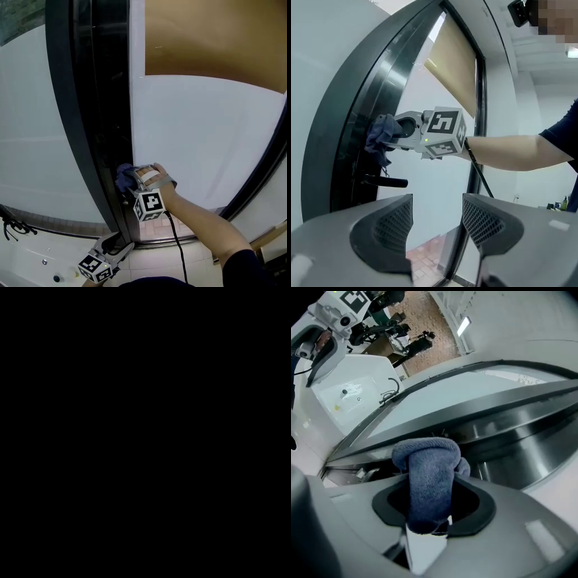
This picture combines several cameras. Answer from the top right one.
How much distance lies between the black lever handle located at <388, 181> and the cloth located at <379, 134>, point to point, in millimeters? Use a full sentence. Measured in 3D, the distance from the black lever handle located at <388, 181> to the cloth located at <379, 134> is 114 millimeters.
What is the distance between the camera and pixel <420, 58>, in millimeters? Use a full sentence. From the viewpoint of this photo, pixel <420, 58> is 383 millimeters away.
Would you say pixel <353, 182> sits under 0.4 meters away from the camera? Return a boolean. true
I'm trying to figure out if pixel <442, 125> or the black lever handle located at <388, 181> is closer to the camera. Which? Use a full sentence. Weighing pixel <442, 125> against the black lever handle located at <388, 181> for camera distance, the nearer is pixel <442, 125>.
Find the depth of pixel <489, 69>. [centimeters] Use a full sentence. The camera sees pixel <489, 69> at a depth of 98.6 centimeters.
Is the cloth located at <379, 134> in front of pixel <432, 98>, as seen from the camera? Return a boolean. true
